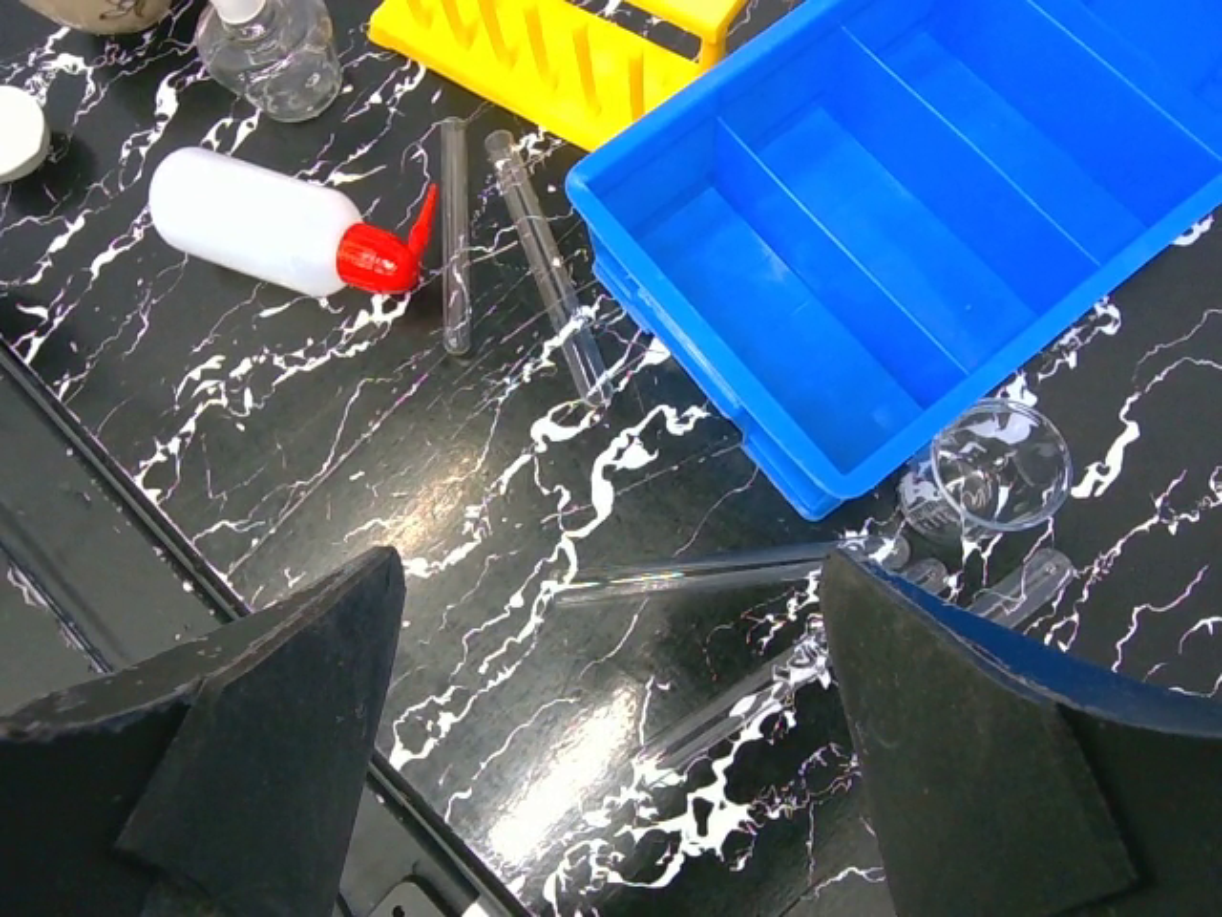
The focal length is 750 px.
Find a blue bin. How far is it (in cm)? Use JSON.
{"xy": [863, 218], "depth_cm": 41.7}
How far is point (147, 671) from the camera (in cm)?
8.7
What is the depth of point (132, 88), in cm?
48.6
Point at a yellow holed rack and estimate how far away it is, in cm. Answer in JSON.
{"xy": [579, 75], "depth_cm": 40.6}
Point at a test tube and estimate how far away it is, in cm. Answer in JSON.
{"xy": [455, 214], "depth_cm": 43.0}
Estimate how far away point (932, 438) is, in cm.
31.1
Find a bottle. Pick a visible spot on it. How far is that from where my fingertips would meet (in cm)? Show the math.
Where the fingertips would meet: pixel (609, 564), depth ≈ 14.9 cm
Bottle: pixel (294, 234), depth ≈ 39.3 cm
Ahead = object depth - fingertip depth = 39.3 - 14.9 = 24.4 cm
Right of the fingertips ≈ -16.9 cm
Down from the fingertips ≈ -14.2 cm
Straight-line distance = √(ahead² + right² + down²) = √(24.4² + (-16.9)² + (-14.2)²) = 32.9 cm
